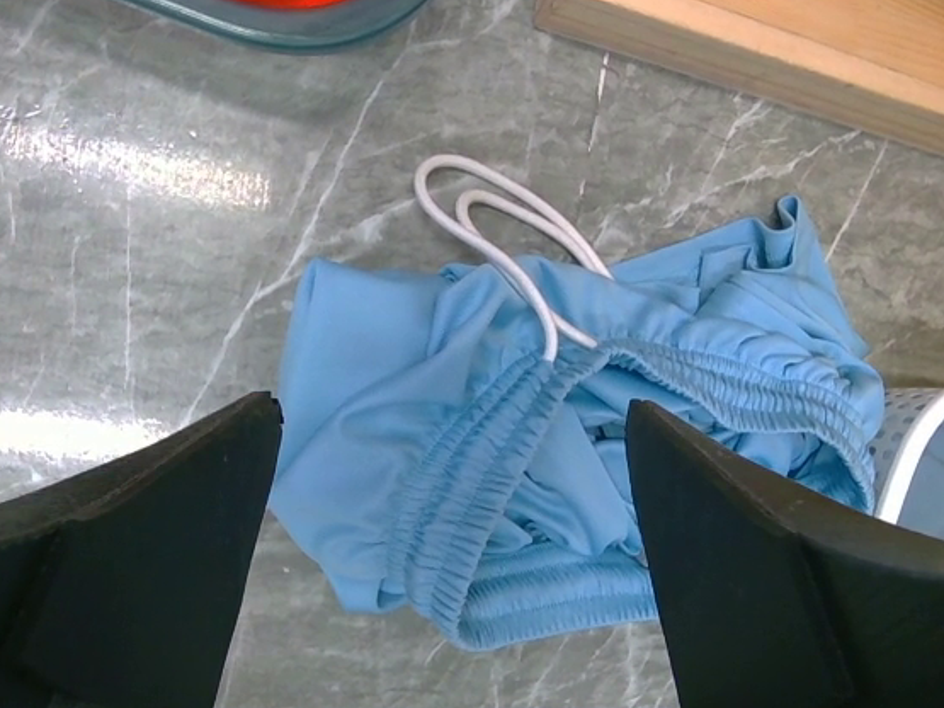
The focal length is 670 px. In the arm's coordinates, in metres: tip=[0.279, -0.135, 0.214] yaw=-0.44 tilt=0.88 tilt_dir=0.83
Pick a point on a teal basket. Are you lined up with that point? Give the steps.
Teal basket: at (339, 26)
Where the gripper would land if lowered straight down: (349, 354)
Gap right in the image ≈ -0.010 m
Gap up in the image ≈ 0.127 m
Image right, in the arm's axes = (cos(yaw), sin(yaw)) = (cos(-0.44), sin(-0.44)) = (0.905, -0.426)
Image up, in the arm's axes = (-sin(yaw), cos(yaw)) = (0.426, 0.905)
Move = gap right * image right + gap up * image up = -0.010 * (0.905, -0.426) + 0.127 * (0.426, 0.905) = (0.045, 0.119) m
Target = tip + move = (0.279, -0.135) + (0.045, 0.119) = (0.324, -0.016) m
Distance to move = sqrt(0.045^2 + 0.119^2) = 0.127 m
Lined up (within 0.02 m)? 0.127 >= 0.02, so no
